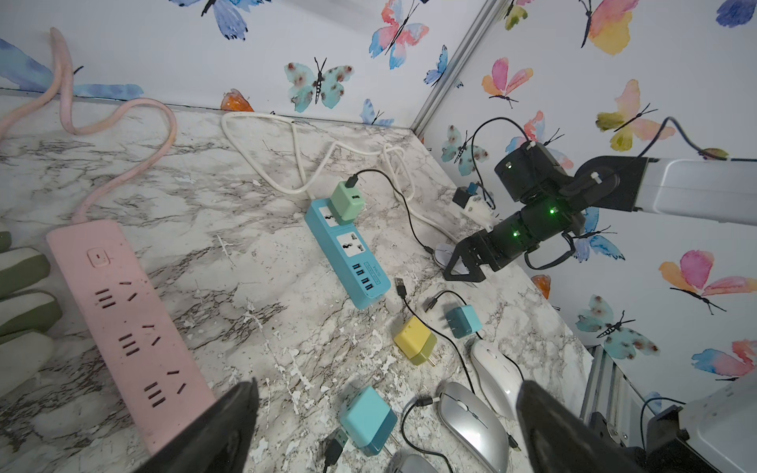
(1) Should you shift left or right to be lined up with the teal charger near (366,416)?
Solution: Left
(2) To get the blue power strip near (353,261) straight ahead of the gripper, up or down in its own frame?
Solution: Down
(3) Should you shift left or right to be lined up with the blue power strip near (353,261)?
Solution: Left
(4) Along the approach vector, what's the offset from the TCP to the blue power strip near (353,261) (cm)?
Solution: 24.4 cm
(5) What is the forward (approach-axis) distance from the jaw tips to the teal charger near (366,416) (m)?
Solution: 0.097 m
